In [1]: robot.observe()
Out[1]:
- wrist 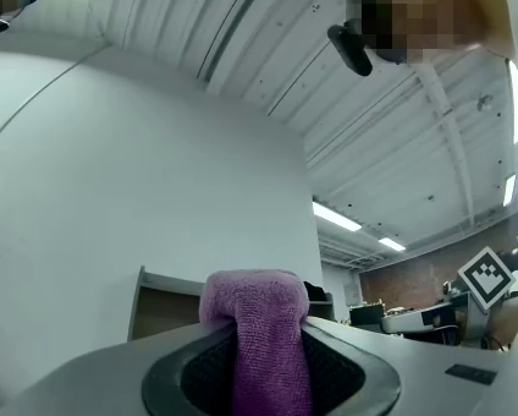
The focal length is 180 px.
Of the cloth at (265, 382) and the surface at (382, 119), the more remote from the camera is the surface at (382, 119).
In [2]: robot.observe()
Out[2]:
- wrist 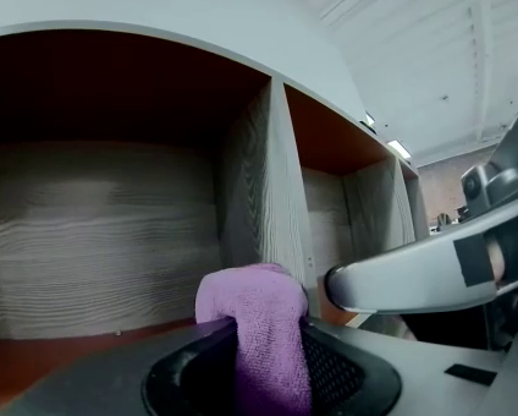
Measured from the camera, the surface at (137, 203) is 0.18 metres away.
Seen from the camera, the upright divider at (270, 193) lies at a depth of 0.14 metres.
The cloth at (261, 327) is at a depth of 0.09 metres.
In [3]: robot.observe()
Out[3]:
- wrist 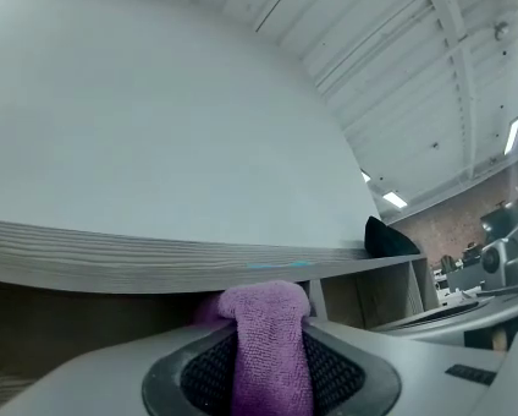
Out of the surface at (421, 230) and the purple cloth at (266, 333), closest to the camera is the purple cloth at (266, 333).
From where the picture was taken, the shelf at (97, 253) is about 0.15 metres away.
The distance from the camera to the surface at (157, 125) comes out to 0.28 metres.
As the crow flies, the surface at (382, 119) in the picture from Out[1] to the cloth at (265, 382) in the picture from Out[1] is 2.22 metres.
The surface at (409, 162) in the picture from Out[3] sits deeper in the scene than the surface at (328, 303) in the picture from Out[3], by 2.21 metres.
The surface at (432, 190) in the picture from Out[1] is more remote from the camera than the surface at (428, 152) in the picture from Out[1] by 0.50 metres.
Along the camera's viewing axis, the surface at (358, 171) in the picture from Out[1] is 2.19 metres out.
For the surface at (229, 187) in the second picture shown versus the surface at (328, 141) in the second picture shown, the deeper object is the surface at (328, 141) in the second picture shown.
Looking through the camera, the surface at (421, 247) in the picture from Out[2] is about 0.06 metres away.
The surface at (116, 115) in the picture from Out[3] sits 0.24 metres from the camera.
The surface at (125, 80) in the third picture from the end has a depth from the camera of 0.98 metres.
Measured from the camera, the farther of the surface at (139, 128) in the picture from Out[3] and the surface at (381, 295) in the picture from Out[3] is the surface at (381, 295) in the picture from Out[3].
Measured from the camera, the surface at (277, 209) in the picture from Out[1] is 1.13 metres away.
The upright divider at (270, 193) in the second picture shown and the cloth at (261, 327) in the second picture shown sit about 0.09 metres from each other.
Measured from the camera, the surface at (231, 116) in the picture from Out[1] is 1.35 metres away.
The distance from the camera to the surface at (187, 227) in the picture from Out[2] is 0.21 metres.
